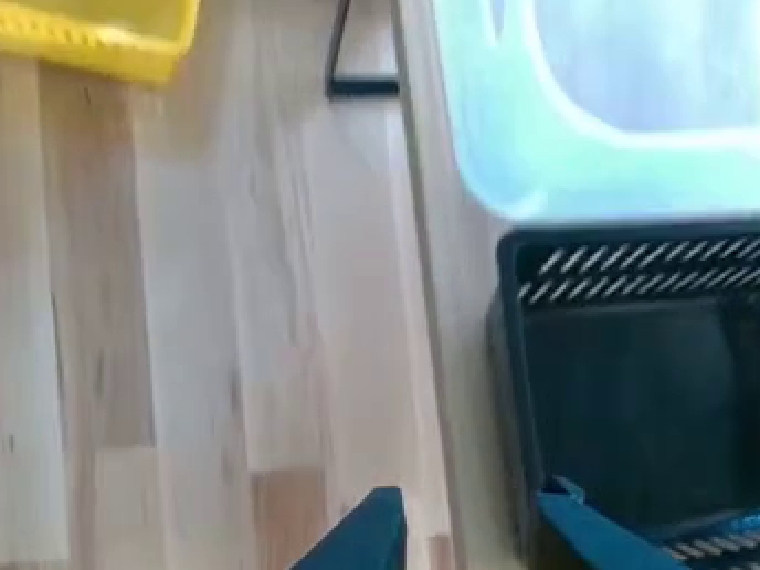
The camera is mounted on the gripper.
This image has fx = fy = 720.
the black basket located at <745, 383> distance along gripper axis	16.4 cm.
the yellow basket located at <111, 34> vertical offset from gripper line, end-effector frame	Up: 9.6 cm.
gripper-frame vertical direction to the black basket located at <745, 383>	Down.
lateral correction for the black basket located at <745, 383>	Right.
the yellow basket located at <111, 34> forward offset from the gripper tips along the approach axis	27.2 cm.
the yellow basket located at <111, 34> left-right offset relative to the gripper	Left: 14.6 cm.
